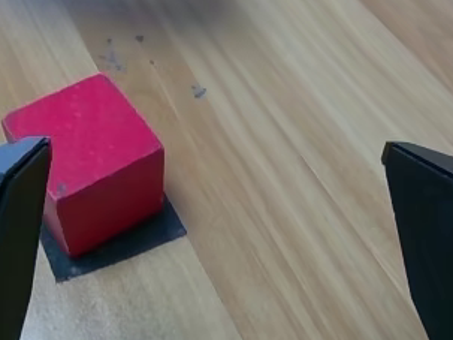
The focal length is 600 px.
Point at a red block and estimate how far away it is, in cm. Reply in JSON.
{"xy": [105, 184], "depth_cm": 19.1}
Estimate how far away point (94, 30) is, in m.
0.286
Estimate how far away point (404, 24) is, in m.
0.290
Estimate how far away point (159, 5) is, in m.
0.299
